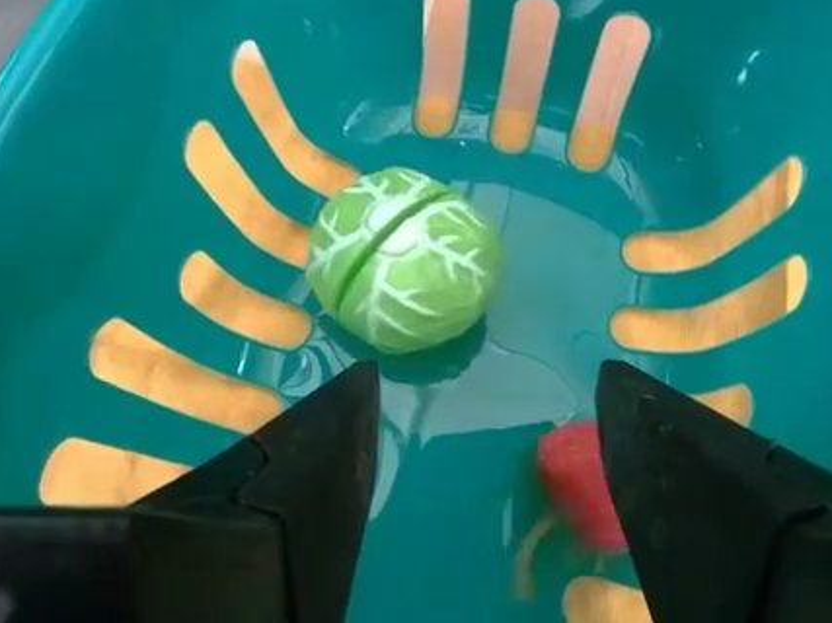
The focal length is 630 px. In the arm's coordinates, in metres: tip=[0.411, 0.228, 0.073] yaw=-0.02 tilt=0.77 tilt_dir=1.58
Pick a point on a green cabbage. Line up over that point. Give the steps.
Green cabbage: at (404, 257)
Where the gripper would land: (479, 454)
Gap right in the image ~ -0.018 m
Gap up in the image ~ 0.036 m
Image right, in the arm's axes = (cos(yaw), sin(yaw)) = (cos(-0.02), sin(-0.02)) = (1.000, -0.020)
Image up, in the arm's axes = (-sin(yaw), cos(yaw)) = (0.020, 1.000)
Move = gap right * image right + gap up * image up = -0.018 * (1.000, -0.020) + 0.036 * (0.020, 1.000) = (-0.017, 0.036) m
Target = tip + move = (0.411, 0.228) + (-0.017, 0.036) = (0.394, 0.264) m
Distance to move = sqrt((-0.017)**2 + 0.036**2) = 0.040 m
Already lined up (within 0.02 m)? 0.040 >= 0.02, so no
